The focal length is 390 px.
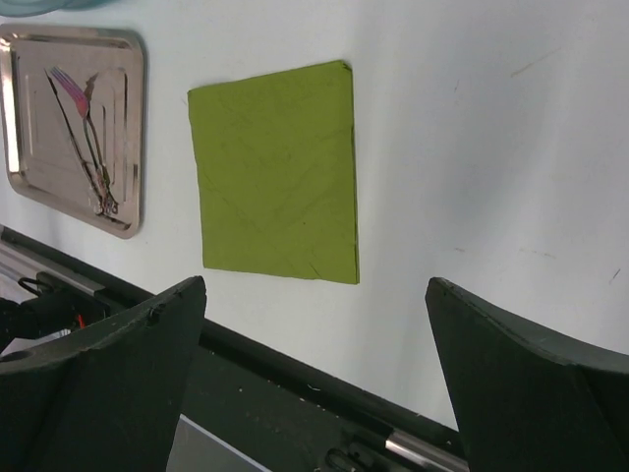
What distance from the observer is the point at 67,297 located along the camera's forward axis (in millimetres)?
609

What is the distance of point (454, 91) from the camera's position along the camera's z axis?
0.956ft

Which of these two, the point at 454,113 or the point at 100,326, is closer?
the point at 100,326

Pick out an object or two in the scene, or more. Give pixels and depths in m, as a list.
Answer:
- olive-green square paper napkin (280, 172): 0.380 m

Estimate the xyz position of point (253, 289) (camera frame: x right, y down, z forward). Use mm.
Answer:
(-74, 57, 432)

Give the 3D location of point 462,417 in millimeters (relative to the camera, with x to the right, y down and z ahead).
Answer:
(43, 54, 115)

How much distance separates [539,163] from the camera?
273 millimetres

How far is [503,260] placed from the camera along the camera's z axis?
0.970 ft

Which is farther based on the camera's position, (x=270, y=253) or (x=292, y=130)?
(x=270, y=253)

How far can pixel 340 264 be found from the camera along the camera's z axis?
0.36 m

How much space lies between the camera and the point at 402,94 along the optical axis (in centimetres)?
31.1

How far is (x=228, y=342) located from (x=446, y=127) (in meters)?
0.35

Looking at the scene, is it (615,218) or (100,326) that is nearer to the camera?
(100,326)

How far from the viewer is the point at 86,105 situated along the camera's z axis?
1.710ft

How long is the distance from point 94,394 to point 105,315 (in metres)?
0.59

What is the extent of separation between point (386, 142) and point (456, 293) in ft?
0.74

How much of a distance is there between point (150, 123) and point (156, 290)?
0.22 meters

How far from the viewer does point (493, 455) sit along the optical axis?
9.4 cm
